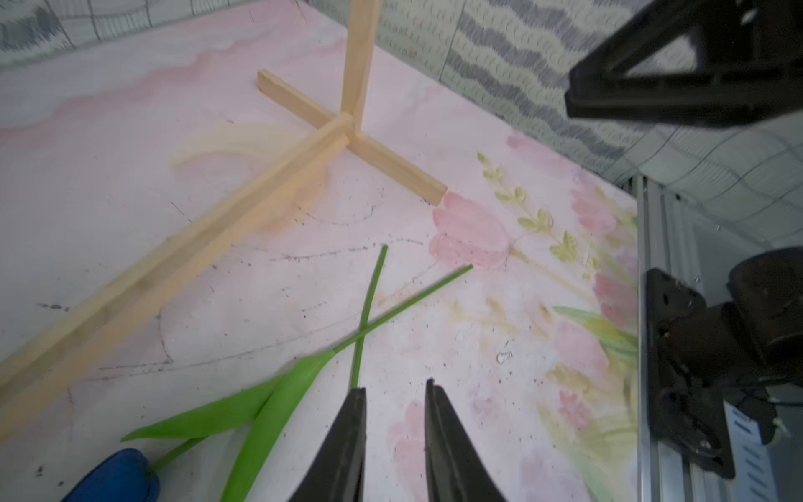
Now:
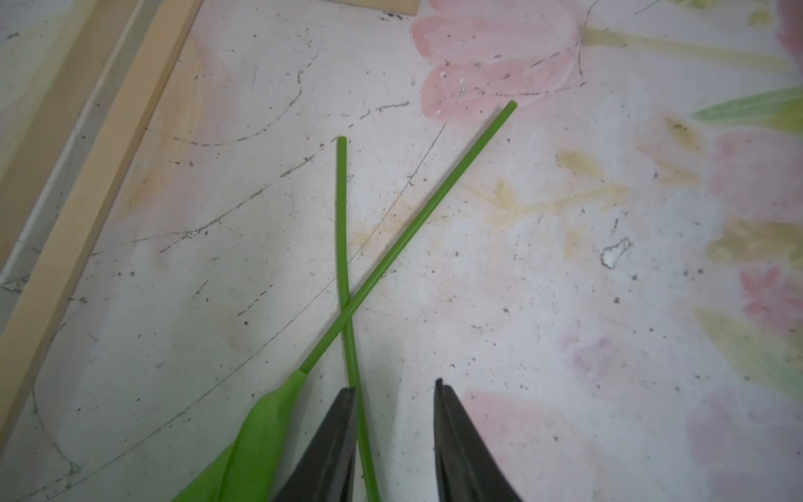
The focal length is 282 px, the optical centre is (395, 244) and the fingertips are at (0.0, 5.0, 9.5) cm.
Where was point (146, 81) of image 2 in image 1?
[302, 179]
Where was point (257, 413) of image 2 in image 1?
[299, 370]
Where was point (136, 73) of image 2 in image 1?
[301, 175]
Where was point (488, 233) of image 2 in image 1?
[445, 322]
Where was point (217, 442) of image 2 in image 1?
[263, 376]
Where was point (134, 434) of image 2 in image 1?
[215, 354]
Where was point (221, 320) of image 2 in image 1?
[291, 309]
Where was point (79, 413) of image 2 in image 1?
[186, 329]
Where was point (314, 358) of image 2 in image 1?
[337, 350]
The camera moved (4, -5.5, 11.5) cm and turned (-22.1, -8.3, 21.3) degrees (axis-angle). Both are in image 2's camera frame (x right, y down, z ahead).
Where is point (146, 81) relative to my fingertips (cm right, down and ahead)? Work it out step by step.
Match in image 1: (302, 179)
Lens distortion: small
Without the rotation = (302, 179) rotated by (22.1, 8.3, -21.3) degrees = (294, 94)
Disparity in x = 294 − 146 = 148 px
Pixels from centre = 294 − 395 = -101 px
Depth = (focal length × move right − pixels from centre × move ahead) ÷ disparity = (282 × 4 − (-101) × 11.5) ÷ 148 = (1128 − (-1161.5)) ÷ 148 = 2289.5 ÷ 148 = 15.5 cm
Right of the camera ≈ -13.8 cm
Down from the camera ≈ -8.4 cm
From the fingertips = (right, down, depth) − fingertips = (-13.8, -8.4, 15.5) − (0.0, 5.0, 9.5) = (-13.8, -13.4, 6.0) cm
Between the fingers? no
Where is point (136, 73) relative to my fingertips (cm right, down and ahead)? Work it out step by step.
Match in image 1: (301, 175)
Lens distortion: small
Without the rotation = (301, 175) rotated by (22.1, 8.3, -21.3) degrees = (291, 90)
Disparity in x = 291 − 136 = 155 px
Pixels from centre = 291 − 395 = -104 px
Depth = (focal length × move right − pixels from centre × move ahead) ÷ disparity = (282 × 4 − (-104) × 11.5) ÷ 155 = (1128 − (-1196)) ÷ 155 = 2324 ÷ 155 = 15.0 cm
Right of the camera ≈ -13.9 cm
Down from the camera ≈ -8.5 cm
From the fingertips = (right, down, depth) − fingertips = (-13.9, -8.5, 15.0) − (0.0, 5.0, 9.5) = (-13.9, -13.5, 5.5) cm
Between the fingers? no
